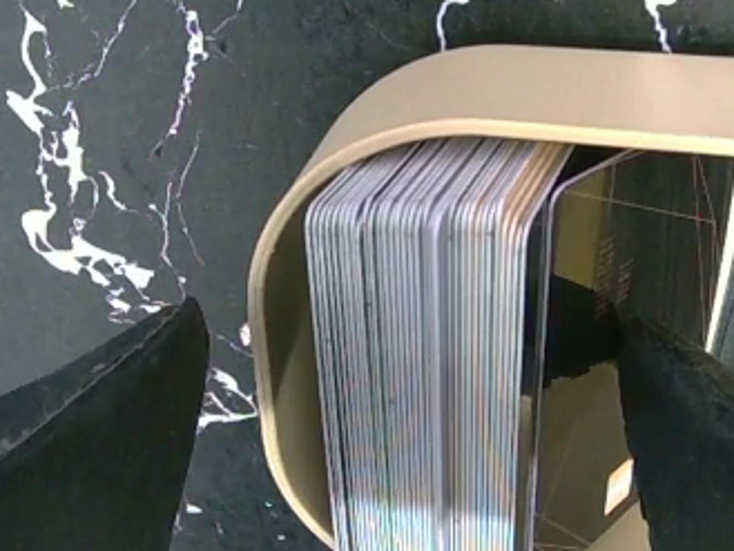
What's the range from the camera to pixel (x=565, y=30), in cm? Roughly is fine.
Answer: 15 centimeters
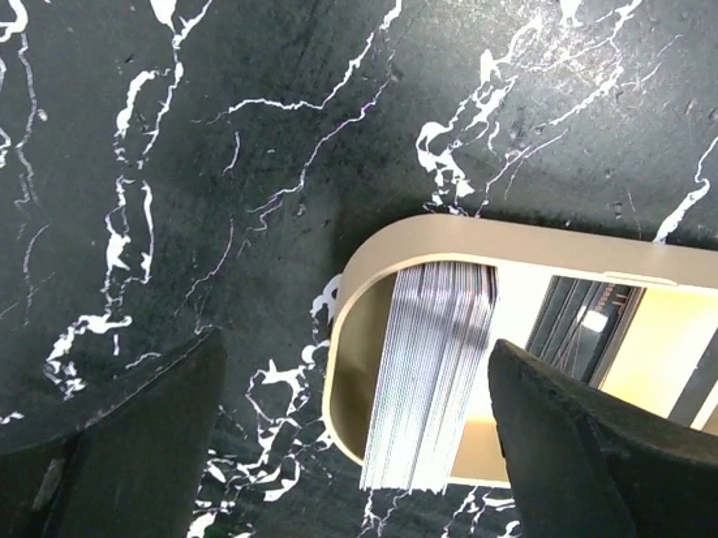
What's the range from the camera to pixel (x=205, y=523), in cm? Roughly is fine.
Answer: 29 centimeters
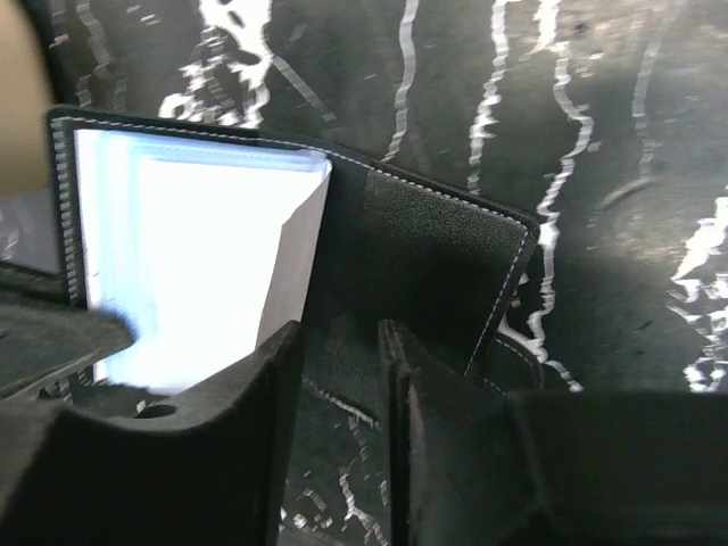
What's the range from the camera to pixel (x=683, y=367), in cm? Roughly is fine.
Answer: 13 centimeters
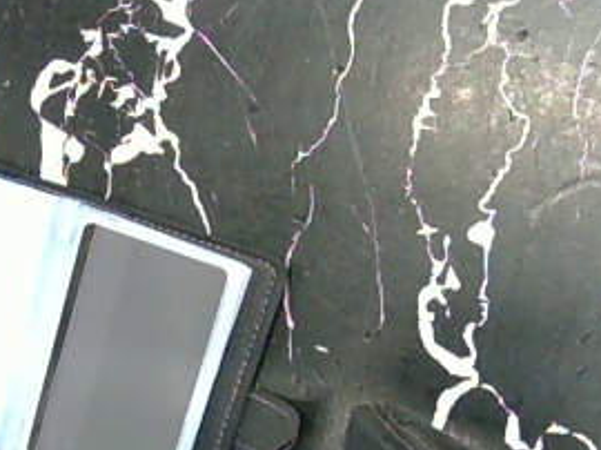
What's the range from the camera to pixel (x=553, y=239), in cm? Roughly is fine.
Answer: 26 centimeters
